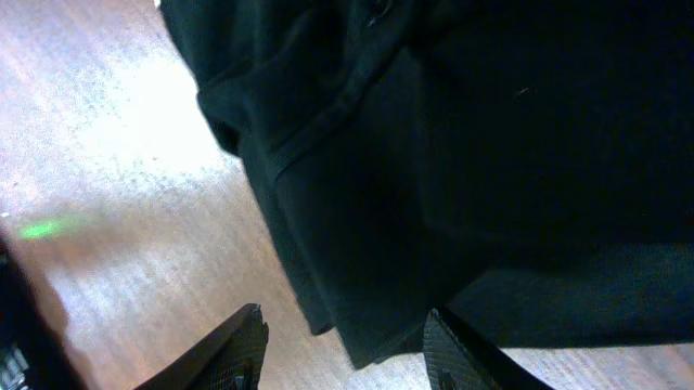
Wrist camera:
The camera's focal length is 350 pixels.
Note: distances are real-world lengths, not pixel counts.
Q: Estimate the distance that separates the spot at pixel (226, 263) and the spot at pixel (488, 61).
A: It comes to 162 millimeters.
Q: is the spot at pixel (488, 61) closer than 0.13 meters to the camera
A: yes
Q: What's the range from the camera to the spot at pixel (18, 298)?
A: The camera is 286 millimeters from the spot at pixel (18, 298).
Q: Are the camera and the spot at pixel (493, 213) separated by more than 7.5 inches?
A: no
